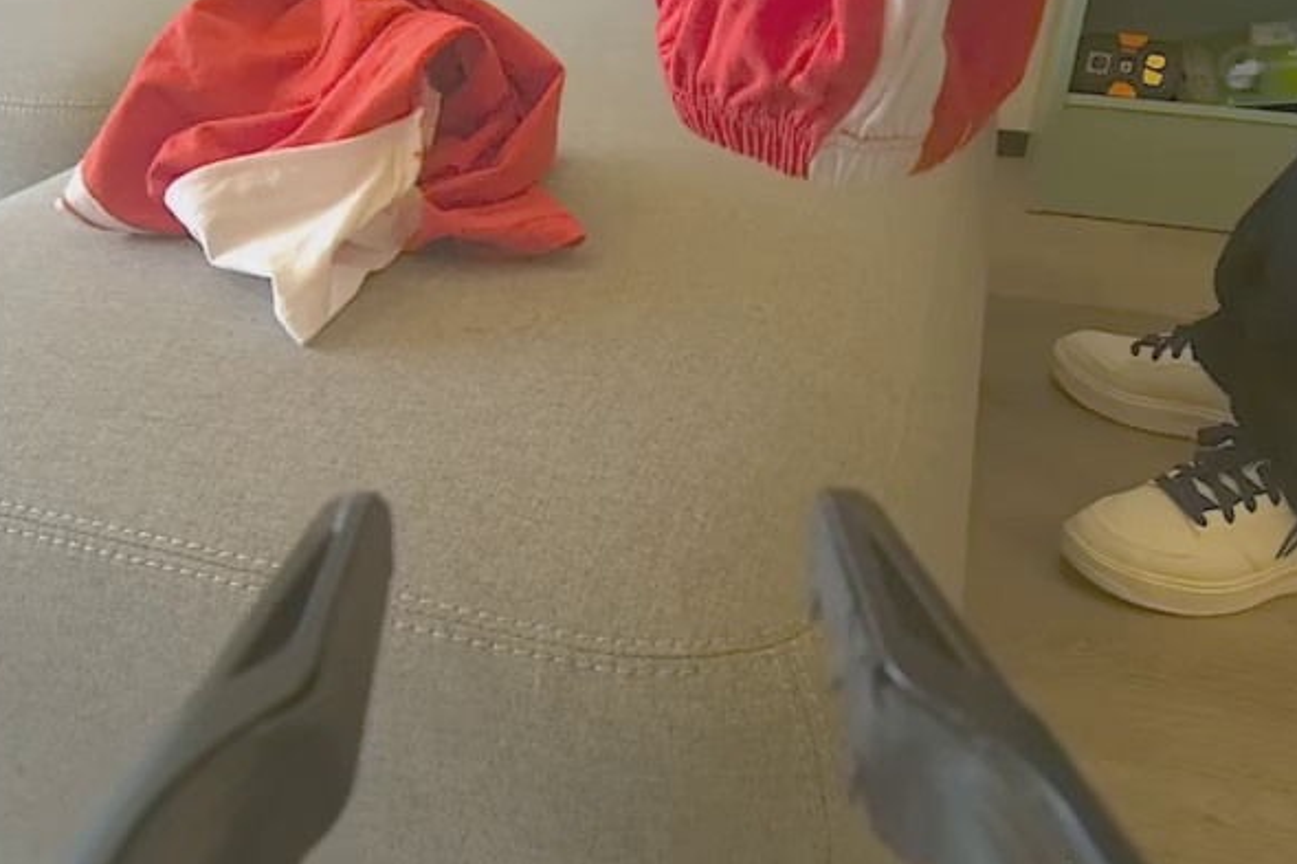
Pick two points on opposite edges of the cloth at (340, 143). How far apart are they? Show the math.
True size ≈ 19.5 cm
Edges: (159, 42), (539, 254)
Apparent size = √((539 − 159)² + (254 − 42)²) = 435 px
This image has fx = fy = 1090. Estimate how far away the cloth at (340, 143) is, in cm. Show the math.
Depth = focal length × true size / apparent size = 1090 × 19.5 / 435 = 48.9 cm
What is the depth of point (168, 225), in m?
0.499
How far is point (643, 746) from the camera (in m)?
0.334
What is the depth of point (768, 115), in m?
0.224
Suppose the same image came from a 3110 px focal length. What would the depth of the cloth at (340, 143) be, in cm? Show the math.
Depth = focal length × true size / apparent size = 3110 × 19.5 / 435 = 139.4 cm
